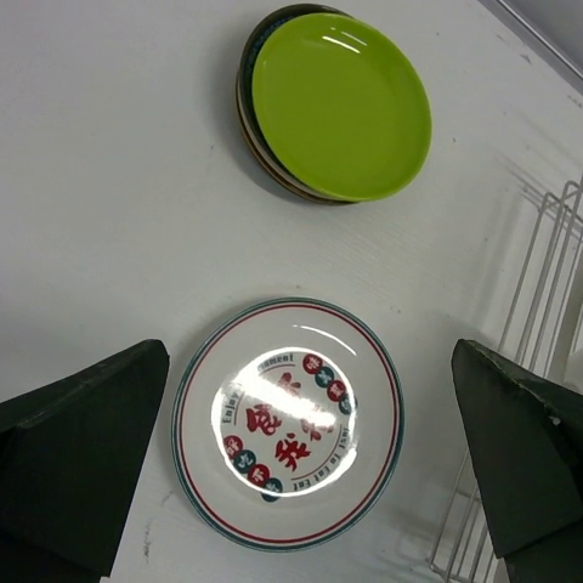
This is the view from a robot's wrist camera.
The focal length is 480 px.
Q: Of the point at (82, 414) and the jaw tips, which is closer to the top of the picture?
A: the jaw tips
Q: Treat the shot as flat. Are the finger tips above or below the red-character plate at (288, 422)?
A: above
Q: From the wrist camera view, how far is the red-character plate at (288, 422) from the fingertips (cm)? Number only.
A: 21.6
